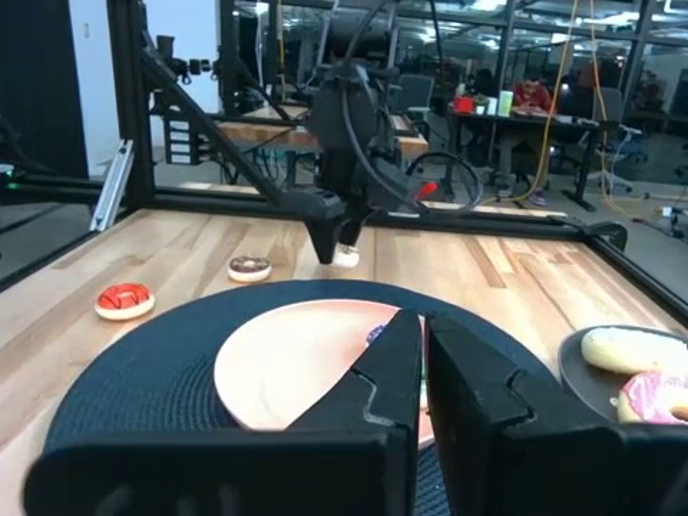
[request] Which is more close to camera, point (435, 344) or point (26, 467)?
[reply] Point (435, 344)
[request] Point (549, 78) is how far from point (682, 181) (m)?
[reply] 1.55 meters
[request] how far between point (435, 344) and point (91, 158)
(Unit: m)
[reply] 3.91 meters
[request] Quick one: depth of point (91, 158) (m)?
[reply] 3.48 meters
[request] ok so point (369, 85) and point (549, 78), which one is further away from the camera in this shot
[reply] Point (549, 78)
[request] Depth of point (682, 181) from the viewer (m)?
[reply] 3.87 meters
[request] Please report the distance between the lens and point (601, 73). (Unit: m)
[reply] 3.76 meters
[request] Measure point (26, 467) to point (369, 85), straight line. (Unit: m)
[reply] 0.39 meters
